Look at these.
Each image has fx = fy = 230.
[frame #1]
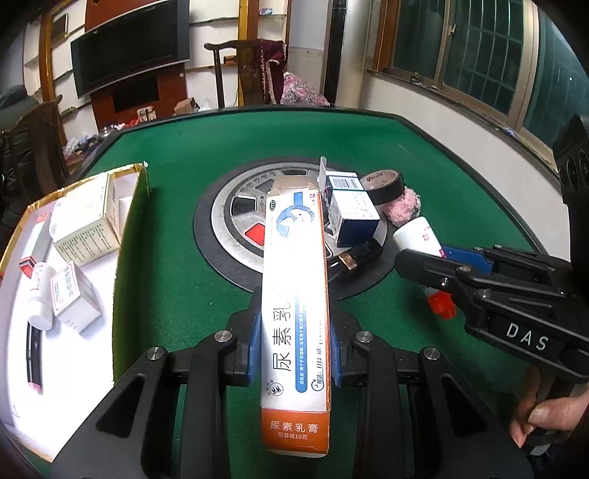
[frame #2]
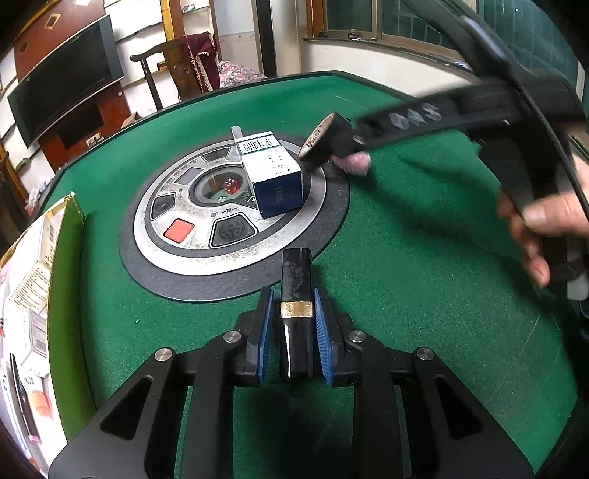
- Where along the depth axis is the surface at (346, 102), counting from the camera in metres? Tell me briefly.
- The depth of the surface at (346, 102) is 0.345 m.
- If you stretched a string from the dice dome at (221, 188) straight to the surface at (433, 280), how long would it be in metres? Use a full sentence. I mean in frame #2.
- distance from the dice dome at (221, 188) to the surface at (433, 280) is roughly 0.191 m
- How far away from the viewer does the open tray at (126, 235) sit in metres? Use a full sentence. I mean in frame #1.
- The estimated depth of the open tray at (126, 235) from the camera is 0.152 m.
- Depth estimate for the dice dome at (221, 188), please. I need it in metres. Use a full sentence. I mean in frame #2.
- The dice dome at (221, 188) is at a depth of 0.201 m.
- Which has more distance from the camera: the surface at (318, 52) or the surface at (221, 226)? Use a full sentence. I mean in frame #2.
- Of the surface at (221, 226) and the surface at (318, 52), the more remote from the camera is the surface at (318, 52).
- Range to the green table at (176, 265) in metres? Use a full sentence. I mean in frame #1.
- The green table at (176, 265) is at a depth of 0.181 m.
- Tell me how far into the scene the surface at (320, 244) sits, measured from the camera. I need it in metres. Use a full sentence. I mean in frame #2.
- The surface at (320, 244) lies at roughly 0.155 m from the camera.
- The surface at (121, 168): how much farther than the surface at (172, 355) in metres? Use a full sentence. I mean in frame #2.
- The distance from the camera to the surface at (121, 168) exceeds that to the surface at (172, 355) by 0.207 m.
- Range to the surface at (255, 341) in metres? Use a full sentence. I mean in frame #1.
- The distance between the lens and the surface at (255, 341) is 0.082 m.
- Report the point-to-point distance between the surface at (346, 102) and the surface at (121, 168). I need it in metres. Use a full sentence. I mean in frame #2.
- In the real scene, the surface at (346, 102) and the surface at (121, 168) are separated by 0.395 m, point to point.
